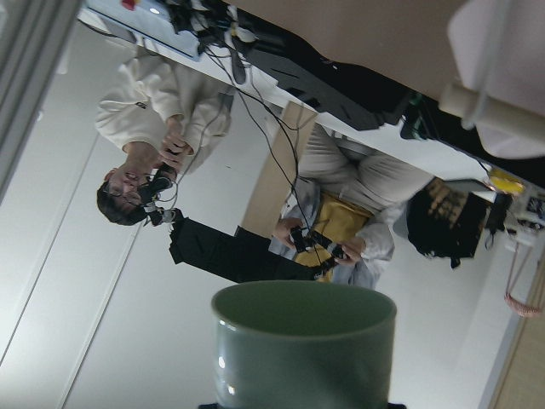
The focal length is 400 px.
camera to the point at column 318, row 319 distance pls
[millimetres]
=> 167 mm.
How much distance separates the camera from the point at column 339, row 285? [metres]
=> 0.170 m.
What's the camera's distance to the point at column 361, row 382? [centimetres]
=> 12.7 cm.
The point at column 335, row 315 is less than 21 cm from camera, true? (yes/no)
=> Yes.
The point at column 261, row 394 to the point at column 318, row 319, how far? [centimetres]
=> 5.1 cm.
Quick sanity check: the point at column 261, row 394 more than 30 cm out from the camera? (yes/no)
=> No.
